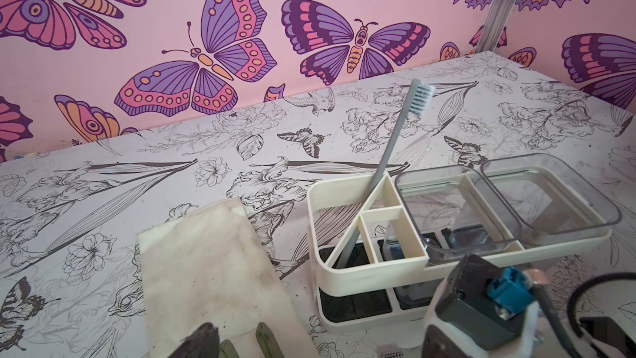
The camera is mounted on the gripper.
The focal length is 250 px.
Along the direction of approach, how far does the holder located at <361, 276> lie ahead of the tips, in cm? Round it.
6 centimeters
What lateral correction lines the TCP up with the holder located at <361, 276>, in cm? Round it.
right 3 centimeters
